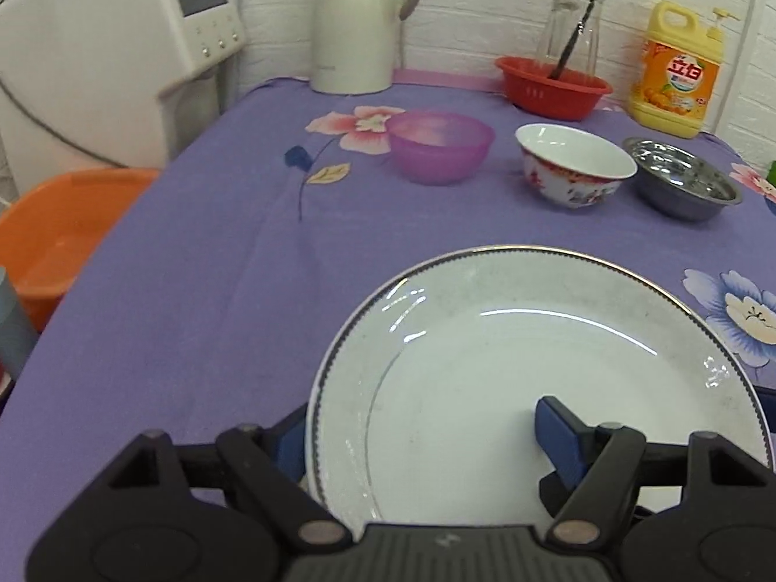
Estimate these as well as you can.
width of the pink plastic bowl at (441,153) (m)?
Somewhere near 0.084 m.
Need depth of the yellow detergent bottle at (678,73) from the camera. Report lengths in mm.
Around 576 mm.
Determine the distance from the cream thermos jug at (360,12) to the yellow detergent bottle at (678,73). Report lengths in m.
0.508 m or so.
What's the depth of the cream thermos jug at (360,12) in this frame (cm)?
Maybe 48.8 cm.
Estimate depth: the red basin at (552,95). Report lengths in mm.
541 mm.
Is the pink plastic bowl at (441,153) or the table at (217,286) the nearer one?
It looks like the table is nearer.
